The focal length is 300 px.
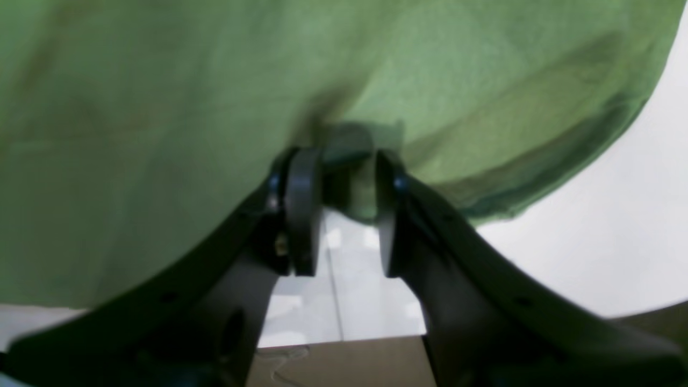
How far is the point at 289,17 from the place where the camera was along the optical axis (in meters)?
0.103

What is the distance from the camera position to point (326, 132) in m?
0.119

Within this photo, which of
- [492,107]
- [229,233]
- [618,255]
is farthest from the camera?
[618,255]

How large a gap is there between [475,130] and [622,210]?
4.10 inches

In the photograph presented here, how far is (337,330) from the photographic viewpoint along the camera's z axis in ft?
0.567

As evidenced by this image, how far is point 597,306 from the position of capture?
17.8 cm

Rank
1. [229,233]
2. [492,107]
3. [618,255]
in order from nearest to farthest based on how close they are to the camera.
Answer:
1. [229,233]
2. [492,107]
3. [618,255]

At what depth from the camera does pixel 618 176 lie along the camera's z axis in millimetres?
146

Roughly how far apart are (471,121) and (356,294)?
0.349 ft

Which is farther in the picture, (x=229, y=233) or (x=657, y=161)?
(x=657, y=161)

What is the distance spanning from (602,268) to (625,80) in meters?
0.109

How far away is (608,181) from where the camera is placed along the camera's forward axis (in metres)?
0.146

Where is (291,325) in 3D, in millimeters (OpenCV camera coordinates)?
(-31, 76, 169)

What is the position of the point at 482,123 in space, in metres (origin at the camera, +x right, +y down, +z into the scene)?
(0.056, -0.028, 0.120)

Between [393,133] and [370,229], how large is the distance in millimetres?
50

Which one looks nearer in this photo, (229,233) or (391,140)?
(229,233)

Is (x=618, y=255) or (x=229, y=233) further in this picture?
(x=618, y=255)

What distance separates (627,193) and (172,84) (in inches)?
8.56

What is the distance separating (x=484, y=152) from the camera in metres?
0.124

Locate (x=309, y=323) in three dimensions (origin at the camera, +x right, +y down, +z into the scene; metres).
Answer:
(-0.020, 0.075, 0.170)

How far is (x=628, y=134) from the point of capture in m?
0.137

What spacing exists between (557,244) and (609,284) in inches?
1.98

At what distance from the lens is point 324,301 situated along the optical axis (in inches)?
6.47
